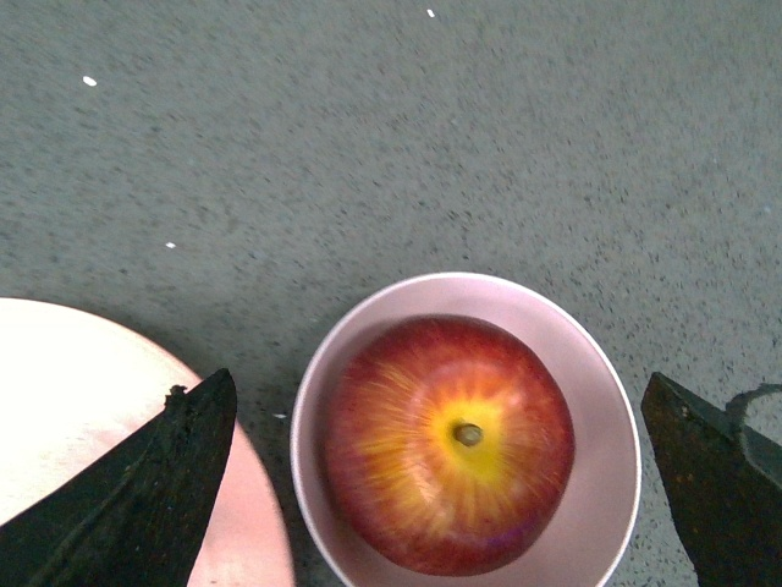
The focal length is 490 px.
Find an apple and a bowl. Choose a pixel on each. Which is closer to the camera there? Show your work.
Apple: at (449, 446), depth: about 13.6 cm
Bowl: at (579, 549), depth: about 16.7 cm
Comparison: 13.6 < 16.7
Closer: apple
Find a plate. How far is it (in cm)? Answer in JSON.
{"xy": [86, 379], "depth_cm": 18.0}
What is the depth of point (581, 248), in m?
0.259
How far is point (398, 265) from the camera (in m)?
0.239
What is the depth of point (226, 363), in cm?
20.7
